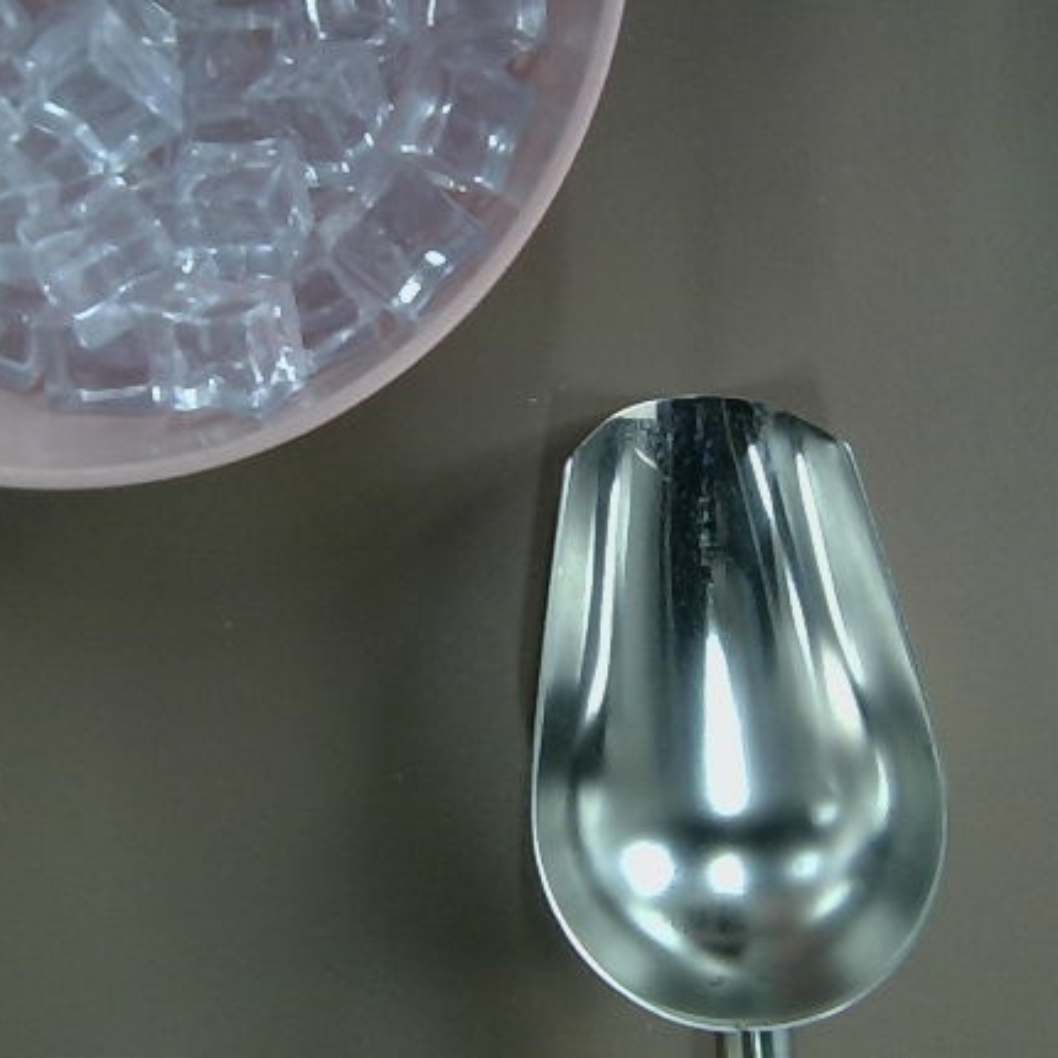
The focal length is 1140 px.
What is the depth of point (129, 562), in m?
0.299
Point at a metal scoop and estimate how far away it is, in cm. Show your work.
Position in the image: (739, 776)
Edges: (537, 728), (931, 728)
Apparent span = 931 - 537 = 394 px
Actual span ≈ 9.5 cm
Depth = focal length · actual span / apparent span = 1140 · 9.5 / 394 = 27.5 cm
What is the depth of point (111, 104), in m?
0.226
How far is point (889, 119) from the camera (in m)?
0.290
